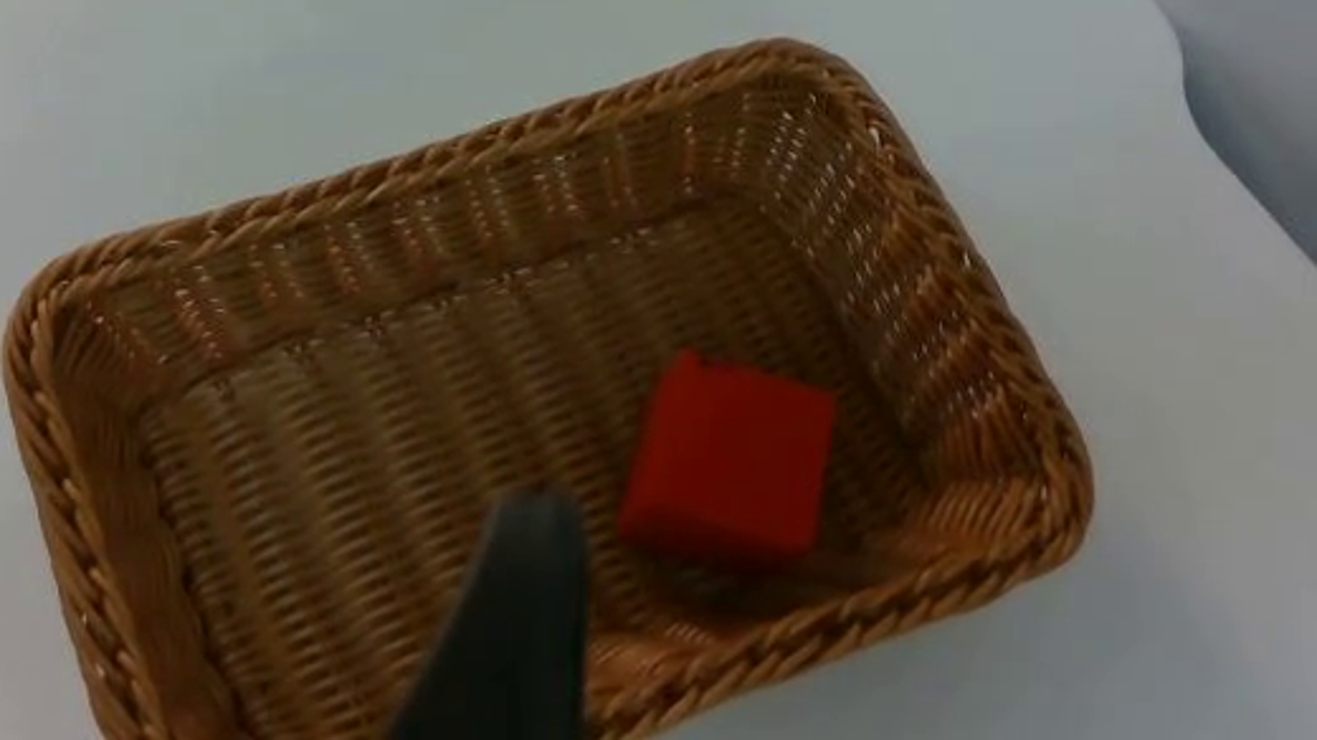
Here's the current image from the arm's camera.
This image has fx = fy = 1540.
Would the robot find the cube at (720, 459) too wide for its fingers, which open to 1 in? Yes or no?
yes

Which direction on screen, down or up, brings the basket at (457, 160) to the cube at (720, 459)?
down

To put the basket at (457, 160) where the cube at (720, 459) is, should it go right or left in the photo?
right

